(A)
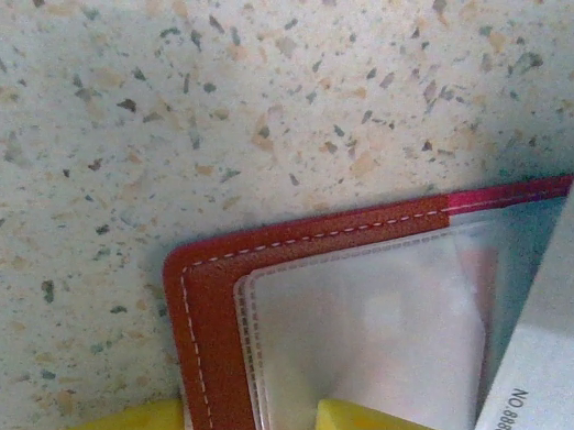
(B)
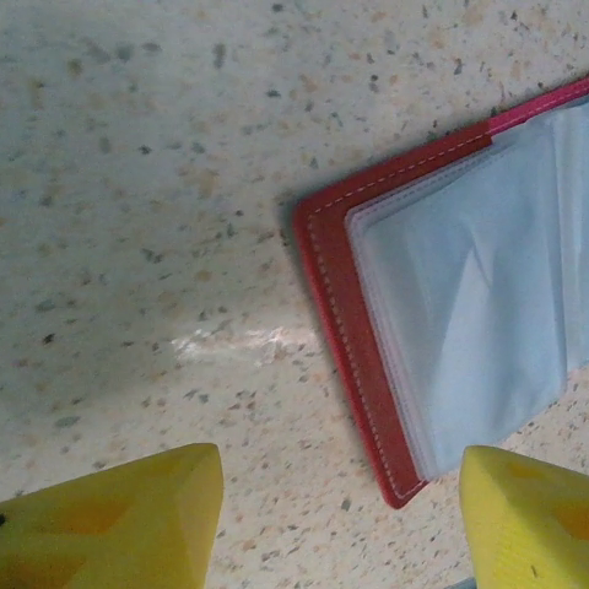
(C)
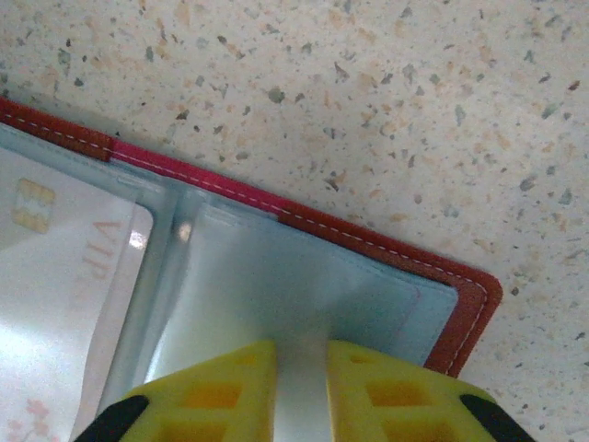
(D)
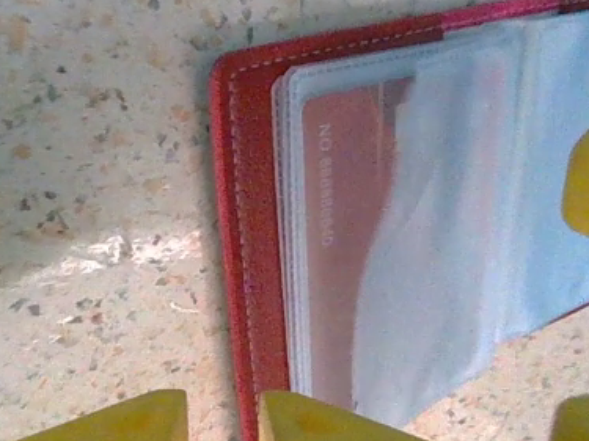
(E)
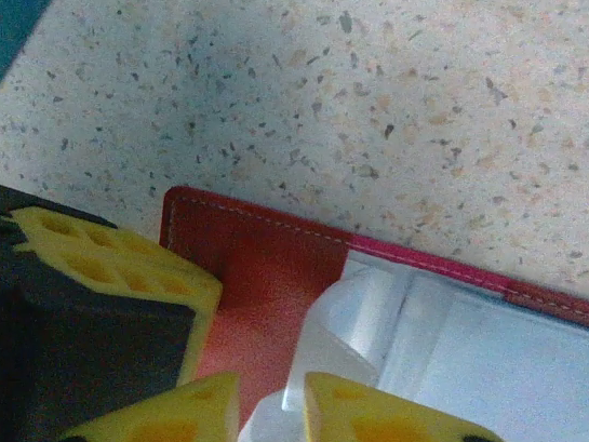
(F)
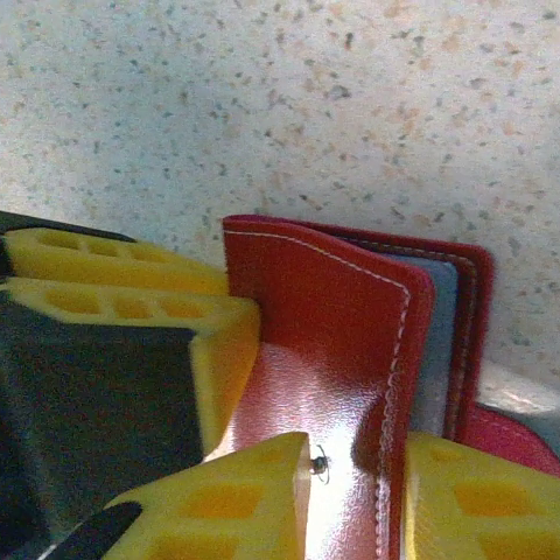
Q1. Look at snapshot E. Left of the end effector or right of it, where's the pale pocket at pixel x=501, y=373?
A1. Right.

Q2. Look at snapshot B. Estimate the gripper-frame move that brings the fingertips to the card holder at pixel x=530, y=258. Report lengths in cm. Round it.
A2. 5 cm right; 2 cm up; 6 cm forward.

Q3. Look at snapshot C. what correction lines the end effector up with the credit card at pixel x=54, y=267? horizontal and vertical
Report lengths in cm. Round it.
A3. 6 cm left; 2 cm up.

